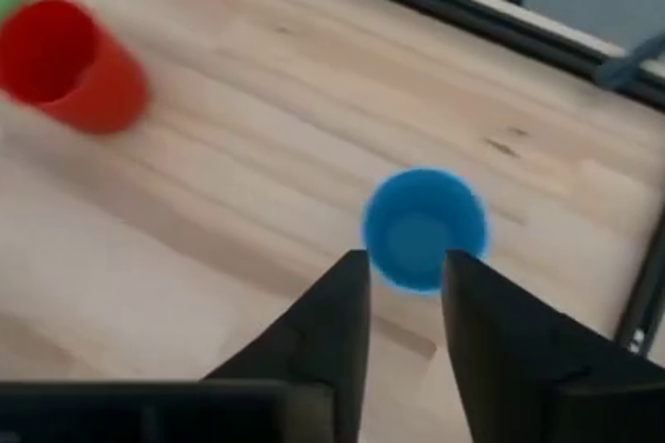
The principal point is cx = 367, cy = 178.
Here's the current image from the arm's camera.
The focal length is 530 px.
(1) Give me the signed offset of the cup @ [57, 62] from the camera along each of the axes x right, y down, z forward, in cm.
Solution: [-25.8, -9.8, 44.0]
